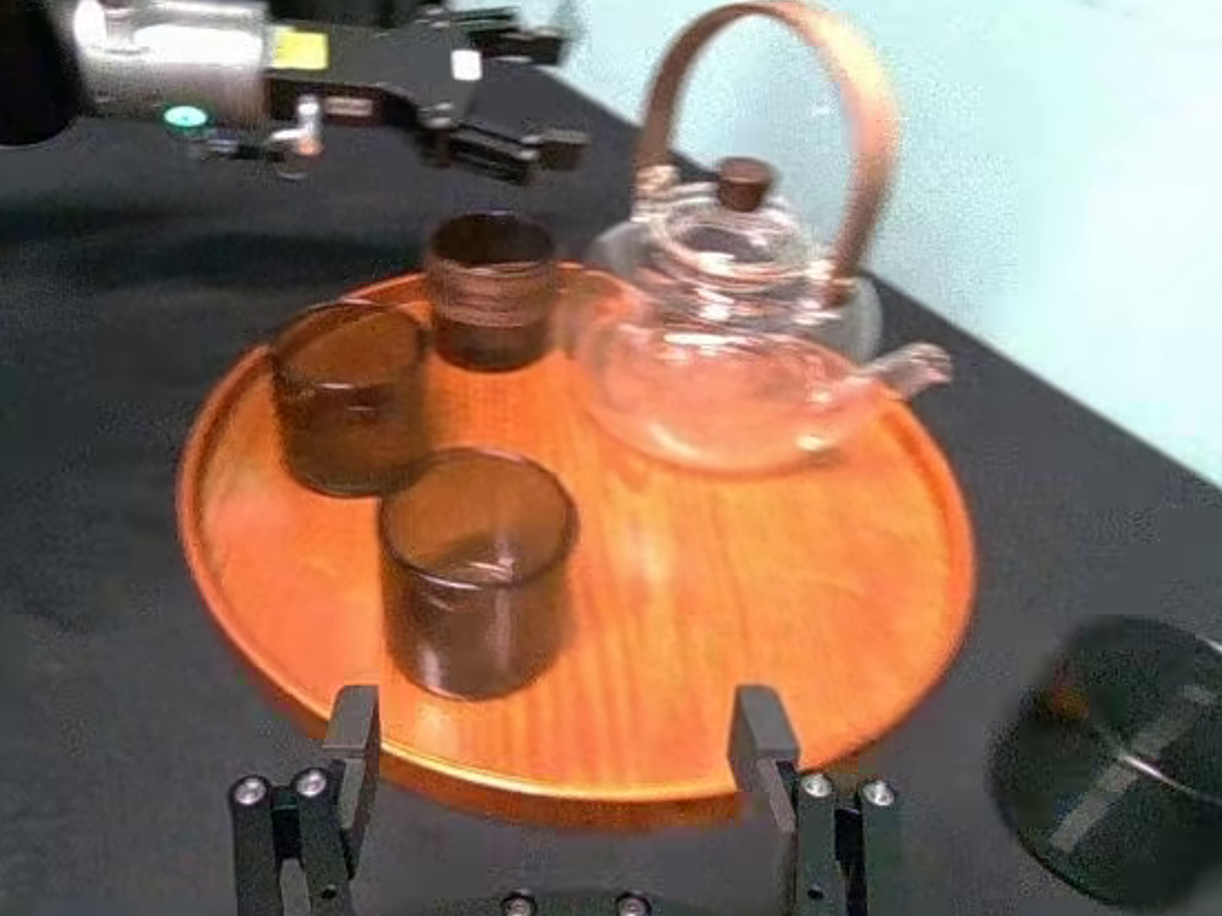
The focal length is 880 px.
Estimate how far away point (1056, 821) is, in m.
0.25
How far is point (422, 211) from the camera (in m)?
0.61
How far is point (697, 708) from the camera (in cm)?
29.6
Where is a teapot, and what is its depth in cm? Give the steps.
Position in the image: (715, 336)
Edges: (685, 30), (777, 464)
Apparent span = √((777 - 685)² + (464 - 30)²) = 444 px
Real span ≈ 18.7 cm
Depth = focal length × real span / apparent span = 880 × 18.7 / 444 = 37.1 cm
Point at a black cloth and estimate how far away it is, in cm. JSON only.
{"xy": [36, 708], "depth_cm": 28.7}
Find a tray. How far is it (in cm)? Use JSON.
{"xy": [819, 582], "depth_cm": 34.5}
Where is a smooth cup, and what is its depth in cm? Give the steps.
Position in the image: (480, 531)
Edges: (479, 451), (479, 697)
Apparent span = 697 - 451 = 246 px
Real span ≈ 8.4 cm
Depth = focal length × real span / apparent span = 880 × 8.4 / 246 = 30.0 cm
